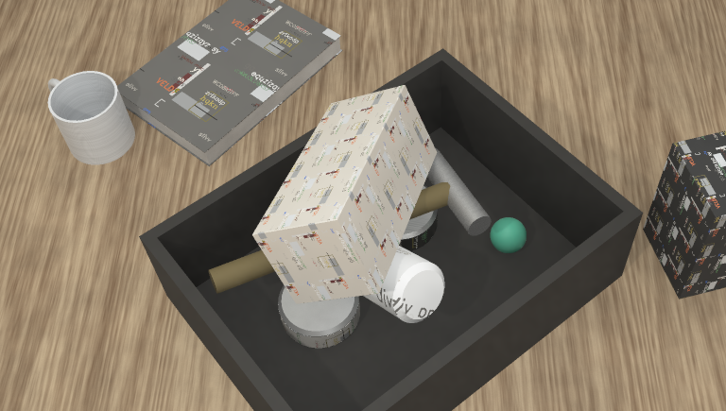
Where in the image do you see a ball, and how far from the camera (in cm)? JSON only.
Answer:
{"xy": [508, 235], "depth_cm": 97.7}

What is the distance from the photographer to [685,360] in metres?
0.924

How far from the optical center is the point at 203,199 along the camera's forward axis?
92.8 centimetres

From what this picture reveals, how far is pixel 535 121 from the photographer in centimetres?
111.9

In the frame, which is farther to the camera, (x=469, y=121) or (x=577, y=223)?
(x=469, y=121)

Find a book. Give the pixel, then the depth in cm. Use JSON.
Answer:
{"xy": [229, 73], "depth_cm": 115.9}

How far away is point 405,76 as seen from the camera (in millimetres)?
1012

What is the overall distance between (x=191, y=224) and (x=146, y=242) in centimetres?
5.0

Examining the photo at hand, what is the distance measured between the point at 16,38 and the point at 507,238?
746 millimetres

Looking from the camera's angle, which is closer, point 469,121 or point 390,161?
point 390,161

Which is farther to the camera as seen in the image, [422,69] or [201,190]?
[201,190]

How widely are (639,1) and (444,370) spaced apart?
66.9cm

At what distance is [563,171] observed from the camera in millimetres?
940

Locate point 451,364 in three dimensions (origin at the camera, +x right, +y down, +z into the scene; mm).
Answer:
(80, 143, 815)

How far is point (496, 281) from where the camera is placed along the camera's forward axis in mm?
987

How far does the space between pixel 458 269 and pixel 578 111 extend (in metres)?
0.277

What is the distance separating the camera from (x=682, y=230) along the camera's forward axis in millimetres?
915

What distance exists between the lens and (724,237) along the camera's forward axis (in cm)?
87.5

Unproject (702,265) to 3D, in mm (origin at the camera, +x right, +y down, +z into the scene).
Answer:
(344, 61, 913)

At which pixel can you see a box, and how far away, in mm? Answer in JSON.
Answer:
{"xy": [706, 214], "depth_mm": 856}
